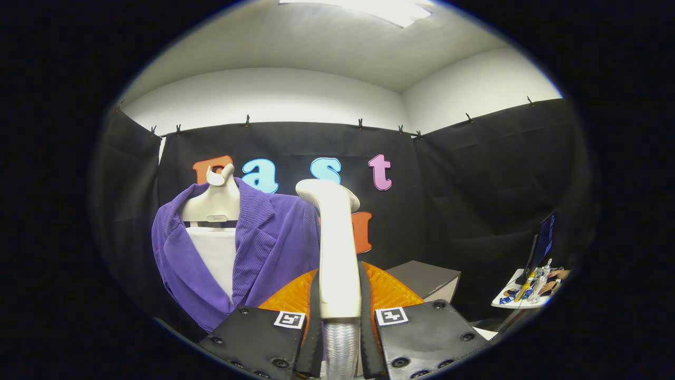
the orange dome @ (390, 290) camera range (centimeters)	8.8
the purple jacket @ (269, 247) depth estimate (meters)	0.305
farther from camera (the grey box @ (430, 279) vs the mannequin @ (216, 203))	grey box
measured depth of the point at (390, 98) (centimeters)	225.8
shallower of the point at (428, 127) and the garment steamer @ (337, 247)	garment steamer @ (337, 247)
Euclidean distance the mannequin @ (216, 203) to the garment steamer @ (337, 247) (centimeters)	32.5
